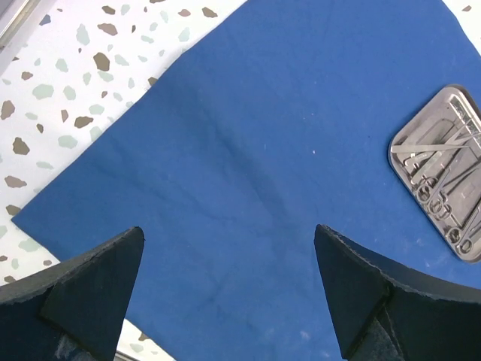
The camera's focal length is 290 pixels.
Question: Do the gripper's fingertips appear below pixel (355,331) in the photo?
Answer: no

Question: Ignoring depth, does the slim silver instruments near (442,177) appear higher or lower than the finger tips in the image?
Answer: higher

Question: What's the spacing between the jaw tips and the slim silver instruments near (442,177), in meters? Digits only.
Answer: 0.408

